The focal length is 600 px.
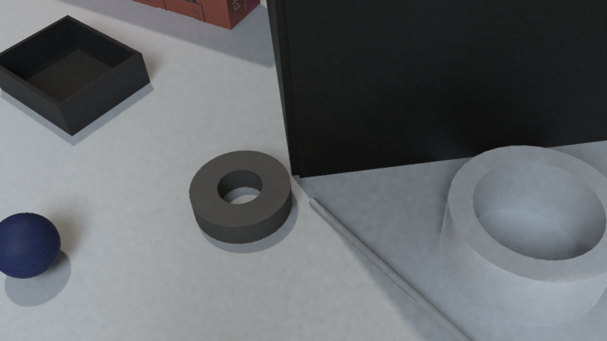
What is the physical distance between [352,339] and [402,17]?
0.638 ft

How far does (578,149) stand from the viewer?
45.5 cm

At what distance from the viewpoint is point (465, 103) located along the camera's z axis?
41.4 cm

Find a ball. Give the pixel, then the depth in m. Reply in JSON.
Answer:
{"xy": [28, 245], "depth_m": 0.374}

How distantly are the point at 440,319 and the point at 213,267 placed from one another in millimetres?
149

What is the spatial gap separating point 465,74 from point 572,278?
14.5cm

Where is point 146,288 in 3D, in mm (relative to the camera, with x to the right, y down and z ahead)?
(-102, 77, 390)

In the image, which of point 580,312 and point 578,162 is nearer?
point 580,312

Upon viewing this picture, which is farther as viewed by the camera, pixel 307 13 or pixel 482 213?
pixel 482 213

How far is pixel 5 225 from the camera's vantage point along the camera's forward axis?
14.86 inches

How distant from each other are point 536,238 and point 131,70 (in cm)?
34.8

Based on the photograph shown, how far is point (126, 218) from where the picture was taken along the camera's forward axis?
0.43m

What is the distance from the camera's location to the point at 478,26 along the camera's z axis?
1.209 feet

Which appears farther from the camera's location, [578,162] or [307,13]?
[578,162]

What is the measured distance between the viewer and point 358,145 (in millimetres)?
431

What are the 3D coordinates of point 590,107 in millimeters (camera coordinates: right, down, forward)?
(206, -45, 432)

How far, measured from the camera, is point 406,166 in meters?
0.45

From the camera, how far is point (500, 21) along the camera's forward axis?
368 millimetres

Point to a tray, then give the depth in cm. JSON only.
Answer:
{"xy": [70, 70], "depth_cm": 55.1}
